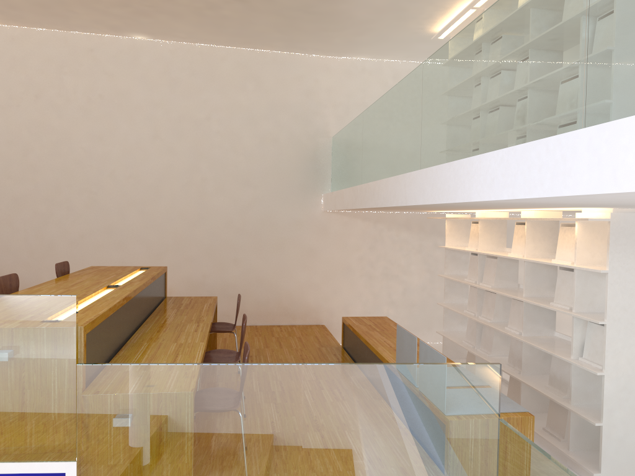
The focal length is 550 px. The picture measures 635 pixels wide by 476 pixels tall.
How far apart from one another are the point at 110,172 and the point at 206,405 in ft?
17.0

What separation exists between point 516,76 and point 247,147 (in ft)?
16.7

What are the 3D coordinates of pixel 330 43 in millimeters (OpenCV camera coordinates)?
(158, -2409, 6815)

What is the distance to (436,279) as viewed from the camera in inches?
303

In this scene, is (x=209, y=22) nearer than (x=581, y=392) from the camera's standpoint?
No

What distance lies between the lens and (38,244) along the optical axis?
22.7 ft

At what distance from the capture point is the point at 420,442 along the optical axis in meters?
2.64

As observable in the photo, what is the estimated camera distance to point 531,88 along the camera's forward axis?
2.37 m

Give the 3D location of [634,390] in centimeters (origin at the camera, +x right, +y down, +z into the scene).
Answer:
(205, 99, 356)

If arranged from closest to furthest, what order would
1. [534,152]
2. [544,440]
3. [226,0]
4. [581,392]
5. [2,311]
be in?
[534,152]
[2,311]
[581,392]
[544,440]
[226,0]

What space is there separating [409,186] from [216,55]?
445 centimetres

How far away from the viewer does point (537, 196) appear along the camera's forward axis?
6.93 ft

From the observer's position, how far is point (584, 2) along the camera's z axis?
79.2 inches

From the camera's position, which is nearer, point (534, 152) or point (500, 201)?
point (534, 152)

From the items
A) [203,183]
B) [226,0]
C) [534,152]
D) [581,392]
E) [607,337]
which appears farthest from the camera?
[203,183]

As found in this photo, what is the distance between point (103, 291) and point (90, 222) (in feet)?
11.0

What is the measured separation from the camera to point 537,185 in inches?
83.1

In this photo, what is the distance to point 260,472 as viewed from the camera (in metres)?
2.60

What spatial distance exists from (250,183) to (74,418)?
4991 mm

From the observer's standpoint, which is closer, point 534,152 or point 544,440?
point 534,152

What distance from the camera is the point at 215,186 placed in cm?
721

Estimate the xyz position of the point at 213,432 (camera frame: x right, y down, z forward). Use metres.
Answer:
(-0.49, 0.91, 2.58)

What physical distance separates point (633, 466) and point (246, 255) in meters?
4.94
